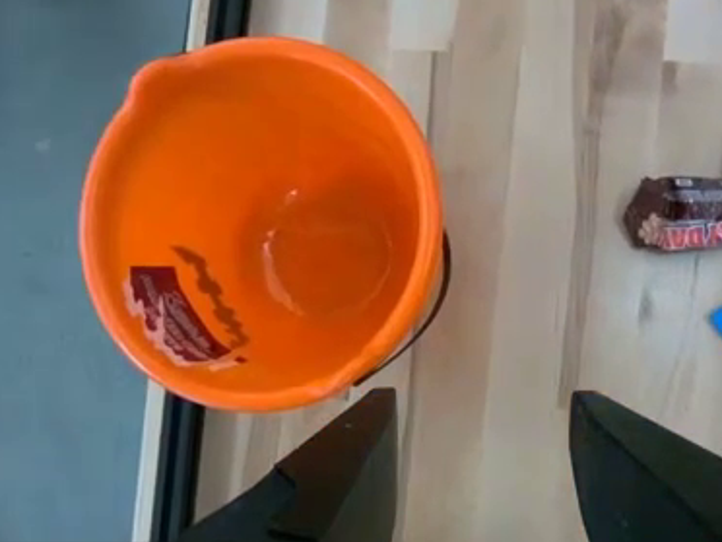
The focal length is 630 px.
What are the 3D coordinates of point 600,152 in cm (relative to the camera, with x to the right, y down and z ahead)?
(15.0, -7.4, 38.3)

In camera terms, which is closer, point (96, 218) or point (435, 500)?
point (96, 218)

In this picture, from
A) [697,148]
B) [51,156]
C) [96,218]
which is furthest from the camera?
[51,156]

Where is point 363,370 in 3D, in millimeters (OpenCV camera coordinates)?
(2, 42, 263)

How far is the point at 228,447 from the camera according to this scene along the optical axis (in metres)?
0.42

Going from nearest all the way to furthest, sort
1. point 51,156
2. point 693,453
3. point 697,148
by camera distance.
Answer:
1. point 693,453
2. point 697,148
3. point 51,156

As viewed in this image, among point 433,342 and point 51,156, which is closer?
point 433,342

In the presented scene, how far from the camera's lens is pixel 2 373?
56.19 inches

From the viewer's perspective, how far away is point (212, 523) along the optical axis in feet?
0.21

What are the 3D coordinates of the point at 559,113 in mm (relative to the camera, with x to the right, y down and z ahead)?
(126, -99, 391)

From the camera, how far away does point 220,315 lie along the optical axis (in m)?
0.37

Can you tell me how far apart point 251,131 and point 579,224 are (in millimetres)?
202

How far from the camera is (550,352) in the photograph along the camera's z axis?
38.0 centimetres

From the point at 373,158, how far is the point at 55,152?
1280mm

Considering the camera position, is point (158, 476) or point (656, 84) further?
point (158, 476)

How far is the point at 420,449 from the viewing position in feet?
1.29

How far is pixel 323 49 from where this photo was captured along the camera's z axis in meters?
0.29

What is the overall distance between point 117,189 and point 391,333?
151mm

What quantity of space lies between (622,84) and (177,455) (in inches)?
14.56

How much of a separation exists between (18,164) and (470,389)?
1378mm

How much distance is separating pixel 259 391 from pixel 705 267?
273 millimetres

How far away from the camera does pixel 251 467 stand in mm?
415

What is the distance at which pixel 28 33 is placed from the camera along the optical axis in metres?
1.48
